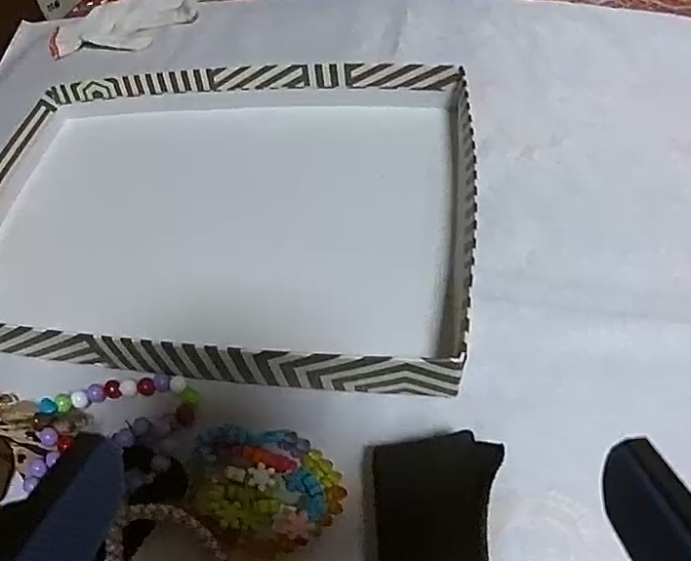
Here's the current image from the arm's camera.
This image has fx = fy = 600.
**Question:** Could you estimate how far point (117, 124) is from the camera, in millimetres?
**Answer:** 440 mm from the camera.

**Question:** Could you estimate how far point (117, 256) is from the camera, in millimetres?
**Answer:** 354 mm from the camera.

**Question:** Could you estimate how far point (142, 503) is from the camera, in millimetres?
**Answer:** 240 mm from the camera.

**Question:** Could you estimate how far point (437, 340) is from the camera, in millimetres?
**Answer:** 294 mm from the camera.

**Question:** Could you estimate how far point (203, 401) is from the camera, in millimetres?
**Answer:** 287 mm from the camera.

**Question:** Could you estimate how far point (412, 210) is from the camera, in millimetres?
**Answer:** 351 mm from the camera.

